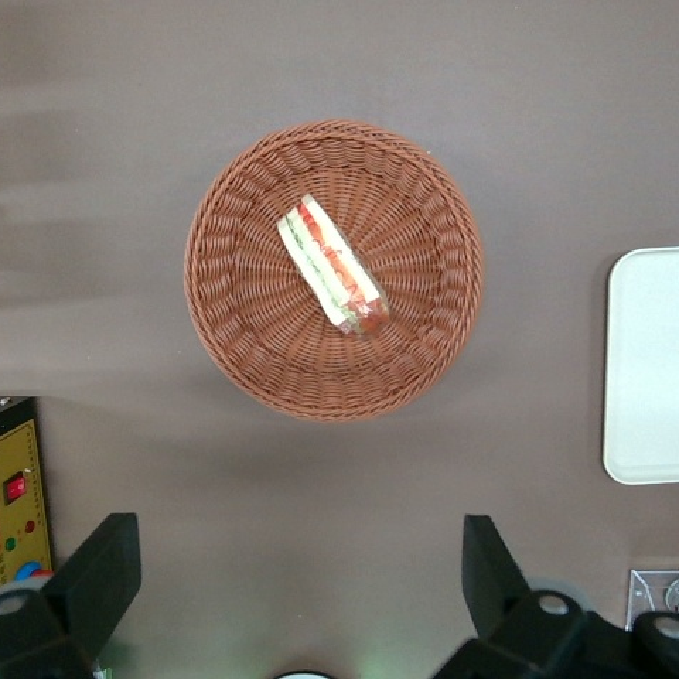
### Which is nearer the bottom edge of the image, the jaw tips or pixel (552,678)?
pixel (552,678)

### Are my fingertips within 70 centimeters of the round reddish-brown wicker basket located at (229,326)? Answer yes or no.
yes

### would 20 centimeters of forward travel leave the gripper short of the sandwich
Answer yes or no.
yes

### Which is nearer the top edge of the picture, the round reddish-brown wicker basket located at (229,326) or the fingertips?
the round reddish-brown wicker basket located at (229,326)

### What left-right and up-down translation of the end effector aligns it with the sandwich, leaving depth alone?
0.1 centimeters right / 6.8 centimeters up

